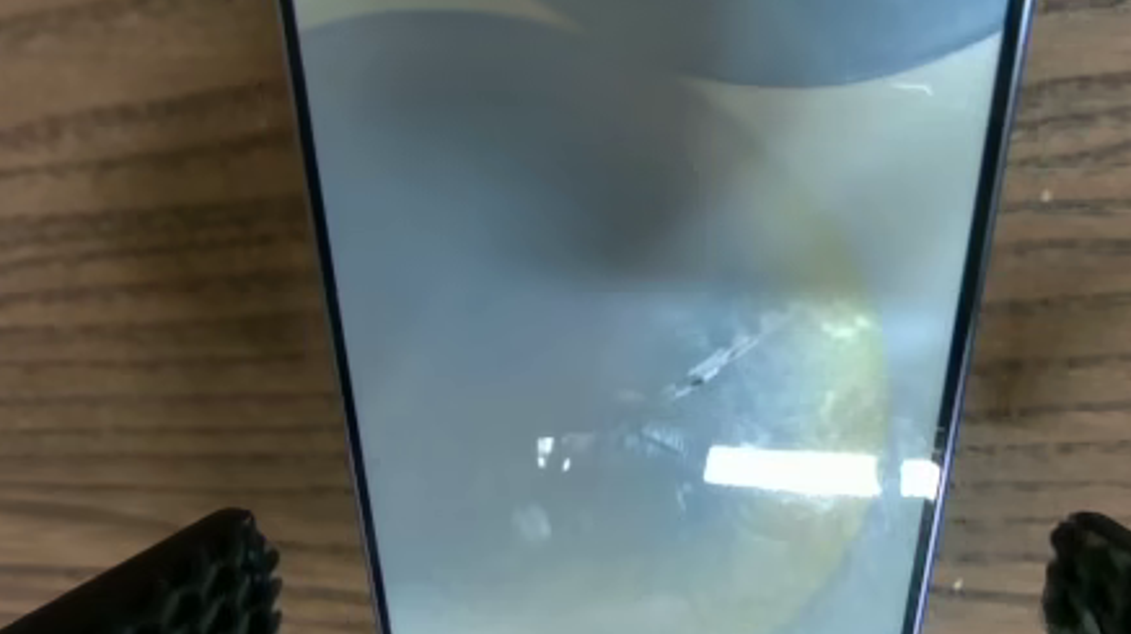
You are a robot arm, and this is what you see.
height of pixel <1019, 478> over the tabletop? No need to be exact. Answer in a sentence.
Its height is 0 mm.
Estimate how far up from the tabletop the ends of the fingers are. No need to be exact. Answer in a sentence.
The tips are 21 mm up.
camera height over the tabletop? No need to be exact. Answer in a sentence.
The camera is at 95 mm.
